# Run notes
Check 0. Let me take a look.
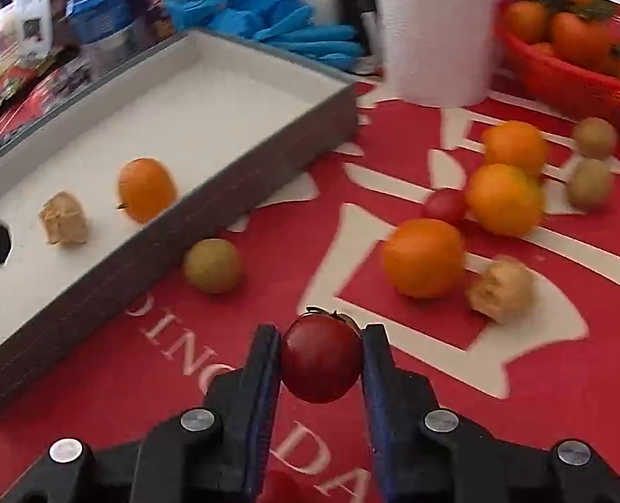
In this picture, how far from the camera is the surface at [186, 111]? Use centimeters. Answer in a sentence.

The picture puts the surface at [186, 111] at a depth of 31.4 centimetres.

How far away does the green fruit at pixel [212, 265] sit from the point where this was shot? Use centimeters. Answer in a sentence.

Measured from the camera, the green fruit at pixel [212, 265] is 19.0 centimetres away.

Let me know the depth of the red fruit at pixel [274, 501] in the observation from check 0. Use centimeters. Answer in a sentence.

The range from the camera to the red fruit at pixel [274, 501] in the observation from check 0 is 13.1 centimetres.

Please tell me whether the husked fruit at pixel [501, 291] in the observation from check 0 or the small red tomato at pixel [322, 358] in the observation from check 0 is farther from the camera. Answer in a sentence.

Of the husked fruit at pixel [501, 291] in the observation from check 0 and the small red tomato at pixel [322, 358] in the observation from check 0, the more distant from the viewpoint is the husked fruit.

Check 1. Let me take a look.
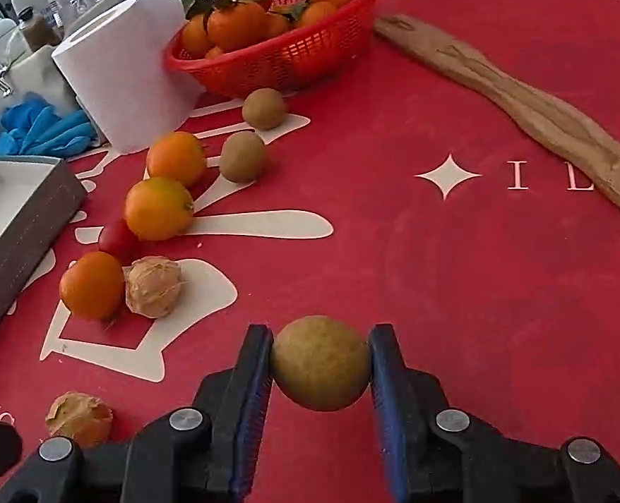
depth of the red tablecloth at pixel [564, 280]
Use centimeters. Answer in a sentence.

The distance between the camera and the red tablecloth at pixel [564, 280] comes out to 13.7 centimetres.

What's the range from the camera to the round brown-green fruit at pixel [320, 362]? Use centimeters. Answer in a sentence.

The z-distance from the camera to the round brown-green fruit at pixel [320, 362] is 10.4 centimetres.

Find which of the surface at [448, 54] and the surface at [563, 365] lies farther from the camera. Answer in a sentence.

In this photo, of the surface at [448, 54] and the surface at [563, 365], the more distant one is the surface at [448, 54].

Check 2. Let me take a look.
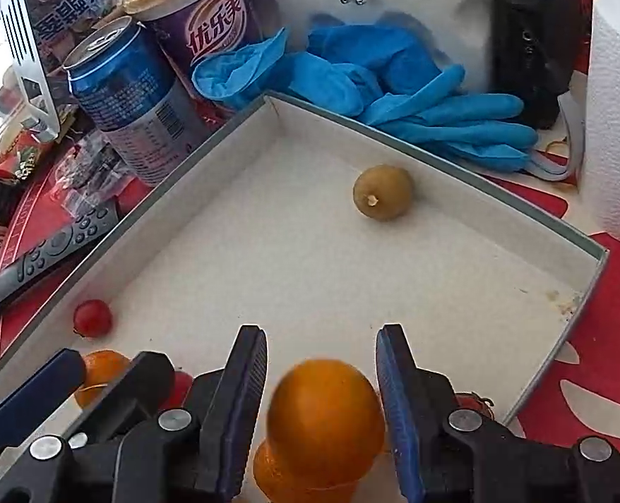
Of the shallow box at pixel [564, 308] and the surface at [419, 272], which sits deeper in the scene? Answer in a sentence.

Given the shallow box at pixel [564, 308] and the surface at [419, 272], the farther one from the lens is the surface at [419, 272].

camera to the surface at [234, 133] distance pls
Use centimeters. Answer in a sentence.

The distance from the camera to the surface at [234, 133] is 24.8 centimetres.

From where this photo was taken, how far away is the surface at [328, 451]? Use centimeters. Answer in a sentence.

The surface at [328, 451] appears at a camera distance of 9.3 centimetres.

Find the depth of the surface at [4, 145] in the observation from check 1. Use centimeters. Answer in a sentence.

From the lens, the surface at [4, 145] in the observation from check 1 is about 34.9 centimetres away.

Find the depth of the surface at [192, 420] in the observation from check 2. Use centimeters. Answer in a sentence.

The surface at [192, 420] in the observation from check 2 sits 7.9 centimetres from the camera.

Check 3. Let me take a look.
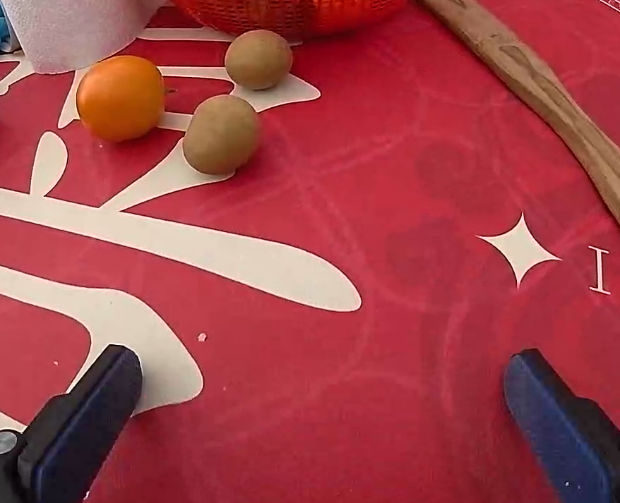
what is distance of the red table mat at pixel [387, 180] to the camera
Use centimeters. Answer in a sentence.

The distance between the lens and the red table mat at pixel [387, 180] is 14.7 centimetres.

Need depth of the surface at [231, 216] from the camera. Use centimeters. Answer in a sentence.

From where the picture was taken, the surface at [231, 216] is about 14.0 centimetres away.

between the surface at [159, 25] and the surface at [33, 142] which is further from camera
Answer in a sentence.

Of the surface at [159, 25] and the surface at [33, 142], the more remote from the camera is the surface at [159, 25].

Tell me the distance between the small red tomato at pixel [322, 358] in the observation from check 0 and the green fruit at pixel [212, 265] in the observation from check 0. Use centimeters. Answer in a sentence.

As the crow flies, the small red tomato at pixel [322, 358] in the observation from check 0 to the green fruit at pixel [212, 265] in the observation from check 0 is 9.7 centimetres.

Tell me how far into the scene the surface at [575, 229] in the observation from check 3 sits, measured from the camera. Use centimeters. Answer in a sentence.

The depth of the surface at [575, 229] in the observation from check 3 is 13.5 centimetres.

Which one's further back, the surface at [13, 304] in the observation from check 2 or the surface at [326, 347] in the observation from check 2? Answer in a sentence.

Of the surface at [13, 304] in the observation from check 2 and the surface at [326, 347] in the observation from check 2, the more remote from the camera is the surface at [13, 304] in the observation from check 2.

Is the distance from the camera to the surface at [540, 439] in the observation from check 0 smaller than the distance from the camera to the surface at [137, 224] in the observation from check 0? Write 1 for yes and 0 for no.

1

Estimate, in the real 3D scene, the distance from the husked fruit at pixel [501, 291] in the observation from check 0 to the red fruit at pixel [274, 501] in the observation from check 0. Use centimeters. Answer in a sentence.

The actual distance between the husked fruit at pixel [501, 291] in the observation from check 0 and the red fruit at pixel [274, 501] in the observation from check 0 is close to 11.4 centimetres.

